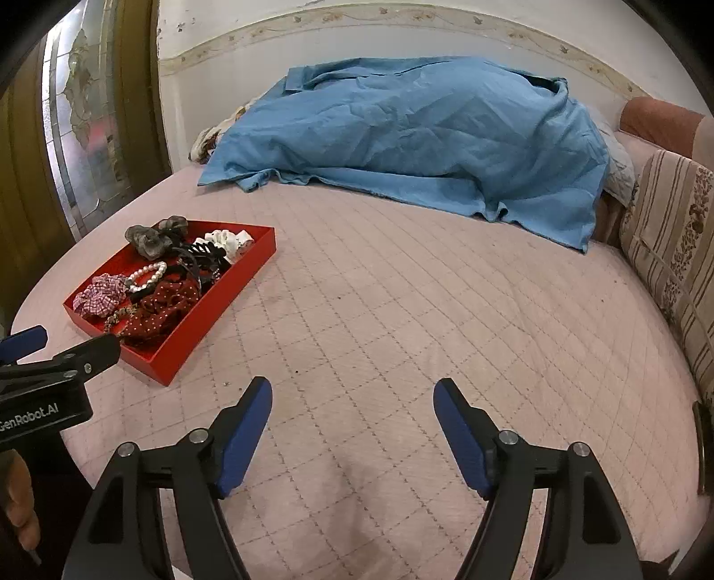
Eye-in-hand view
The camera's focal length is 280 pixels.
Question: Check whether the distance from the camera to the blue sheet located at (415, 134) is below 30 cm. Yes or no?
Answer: no

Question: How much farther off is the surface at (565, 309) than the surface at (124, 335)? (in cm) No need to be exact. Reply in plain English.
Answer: Looks like 9 cm.

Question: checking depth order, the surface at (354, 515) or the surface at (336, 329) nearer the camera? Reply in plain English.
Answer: The nearer one is the surface at (354, 515).

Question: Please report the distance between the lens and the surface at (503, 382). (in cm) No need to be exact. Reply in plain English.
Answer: The camera is 21 cm from the surface at (503, 382).

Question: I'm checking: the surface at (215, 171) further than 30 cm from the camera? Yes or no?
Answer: yes

